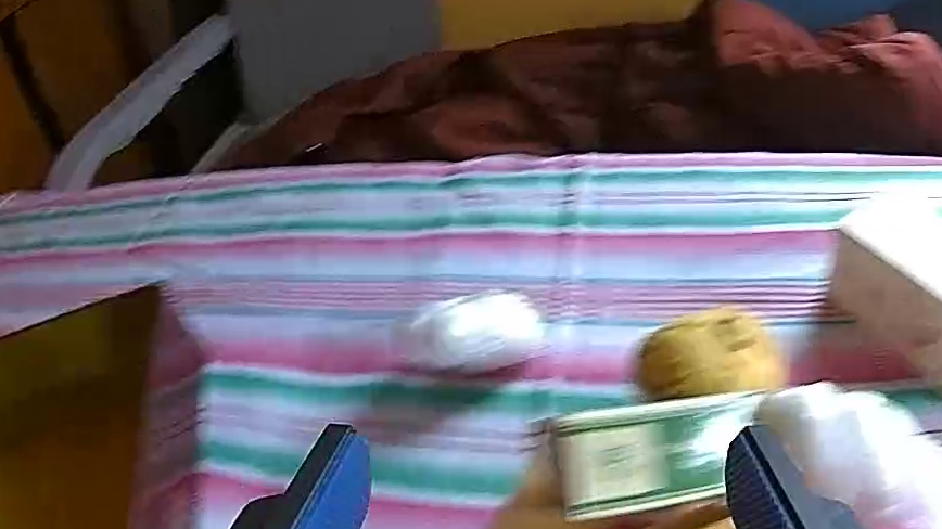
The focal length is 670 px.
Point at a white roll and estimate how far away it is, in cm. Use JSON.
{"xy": [872, 453], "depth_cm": 18.8}
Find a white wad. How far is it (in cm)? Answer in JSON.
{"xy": [470, 331], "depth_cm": 30.2}
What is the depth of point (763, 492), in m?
0.099
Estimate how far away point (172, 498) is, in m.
0.251
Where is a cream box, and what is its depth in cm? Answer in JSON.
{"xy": [926, 296], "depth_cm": 27.9}
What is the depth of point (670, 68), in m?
0.716
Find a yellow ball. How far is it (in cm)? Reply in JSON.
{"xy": [709, 356], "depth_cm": 24.5}
